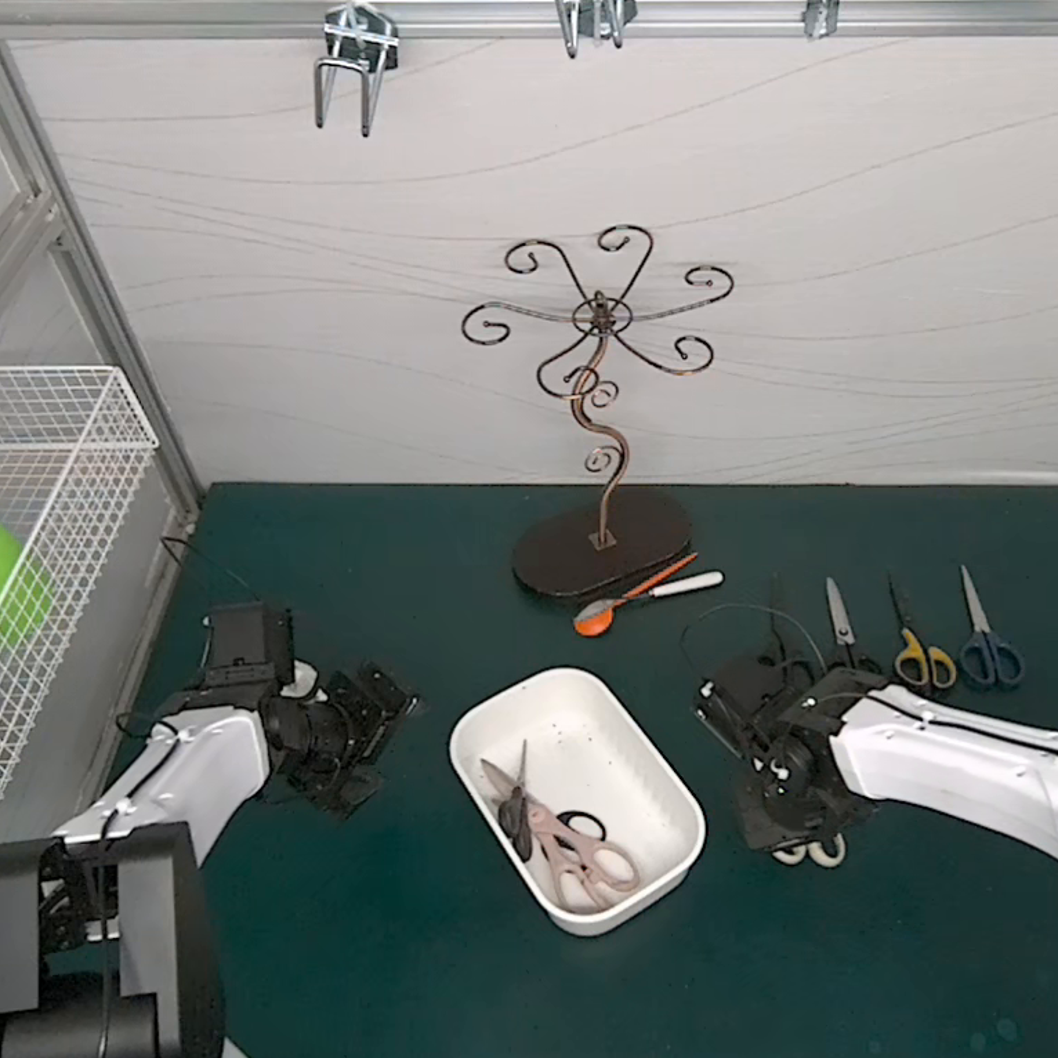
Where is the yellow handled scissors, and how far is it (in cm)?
(919, 666), 107.6 cm
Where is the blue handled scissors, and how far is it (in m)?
(986, 658), 1.074 m
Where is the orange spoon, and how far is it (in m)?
(593, 619), 1.112 m
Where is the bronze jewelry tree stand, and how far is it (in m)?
(616, 544), 1.165 m
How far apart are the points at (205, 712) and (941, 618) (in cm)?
76.6
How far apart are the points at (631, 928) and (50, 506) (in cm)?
57.0
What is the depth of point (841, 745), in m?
0.653
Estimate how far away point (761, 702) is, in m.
0.750
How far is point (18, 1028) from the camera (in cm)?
45.3
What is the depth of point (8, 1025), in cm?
45.4
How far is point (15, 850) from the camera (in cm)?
47.8
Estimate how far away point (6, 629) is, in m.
0.632
